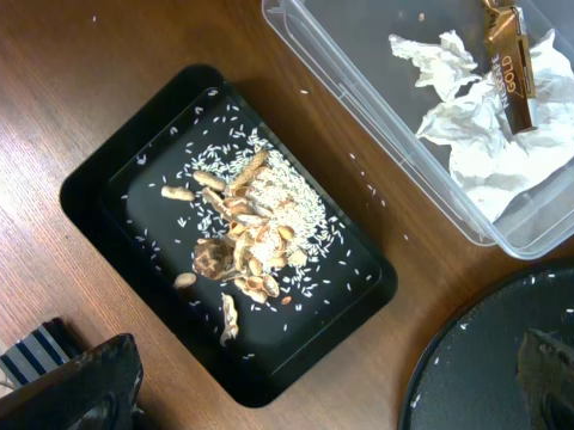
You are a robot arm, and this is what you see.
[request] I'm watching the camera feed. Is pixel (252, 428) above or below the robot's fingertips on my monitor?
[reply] below
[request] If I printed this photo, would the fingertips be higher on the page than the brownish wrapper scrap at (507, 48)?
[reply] no
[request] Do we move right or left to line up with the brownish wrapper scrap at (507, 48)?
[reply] right
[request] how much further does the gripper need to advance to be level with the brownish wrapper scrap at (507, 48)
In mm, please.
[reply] approx. 291 mm
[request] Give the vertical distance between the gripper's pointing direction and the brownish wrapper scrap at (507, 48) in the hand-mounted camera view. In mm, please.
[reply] up: 56 mm
